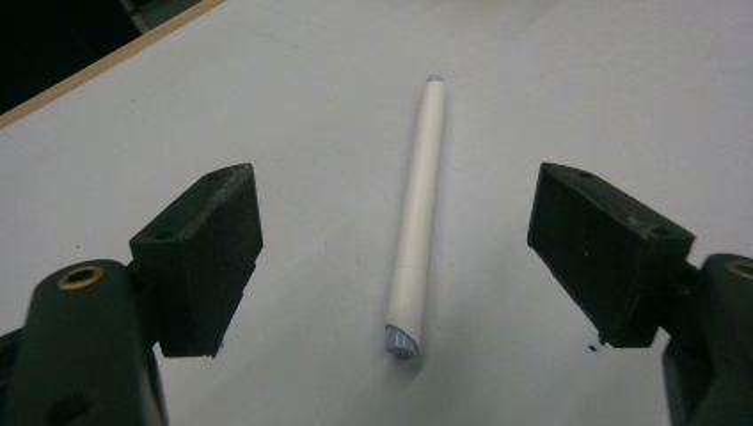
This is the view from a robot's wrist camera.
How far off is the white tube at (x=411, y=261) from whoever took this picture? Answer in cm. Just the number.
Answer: 14.9
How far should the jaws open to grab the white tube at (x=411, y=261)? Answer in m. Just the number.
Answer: 0.013
